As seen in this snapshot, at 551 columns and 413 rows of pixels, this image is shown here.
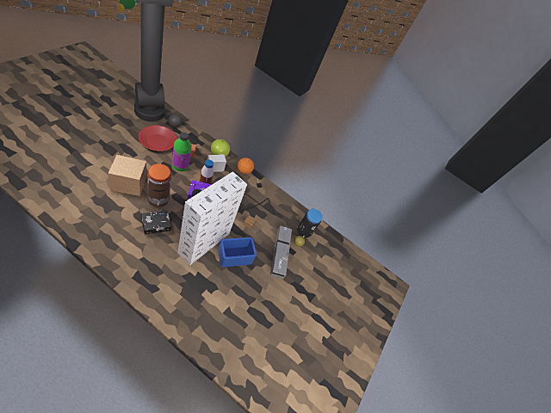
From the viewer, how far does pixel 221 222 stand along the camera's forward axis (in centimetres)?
104.4

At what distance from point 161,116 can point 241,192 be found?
67.2 centimetres

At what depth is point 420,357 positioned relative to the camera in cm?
205.2

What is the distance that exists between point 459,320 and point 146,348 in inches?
79.16

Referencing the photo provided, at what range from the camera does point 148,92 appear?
1323mm

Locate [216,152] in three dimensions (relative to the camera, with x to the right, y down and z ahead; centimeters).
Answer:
(-24.0, -21.9, 136.5)

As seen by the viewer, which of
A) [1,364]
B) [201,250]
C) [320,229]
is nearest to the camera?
[201,250]

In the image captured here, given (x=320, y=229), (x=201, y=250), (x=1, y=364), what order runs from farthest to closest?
(x=1, y=364) → (x=320, y=229) → (x=201, y=250)

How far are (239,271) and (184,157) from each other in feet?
1.56

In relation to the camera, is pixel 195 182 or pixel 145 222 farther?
pixel 195 182

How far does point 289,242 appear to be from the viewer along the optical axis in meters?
1.22

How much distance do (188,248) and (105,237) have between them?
10.81 inches

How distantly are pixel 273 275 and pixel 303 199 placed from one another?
144.5 cm

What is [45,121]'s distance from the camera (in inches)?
49.46

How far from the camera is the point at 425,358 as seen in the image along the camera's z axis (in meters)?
2.06

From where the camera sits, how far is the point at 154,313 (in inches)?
38.25

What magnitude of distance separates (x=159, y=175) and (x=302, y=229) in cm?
54.3

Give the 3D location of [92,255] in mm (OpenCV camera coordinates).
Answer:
(-556, 148, 1018)

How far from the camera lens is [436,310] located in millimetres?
2300

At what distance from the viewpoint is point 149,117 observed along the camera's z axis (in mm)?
1394

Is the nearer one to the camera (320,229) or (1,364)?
(320,229)

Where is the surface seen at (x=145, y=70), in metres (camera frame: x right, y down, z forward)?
(-0.484, -0.504, 1.244)
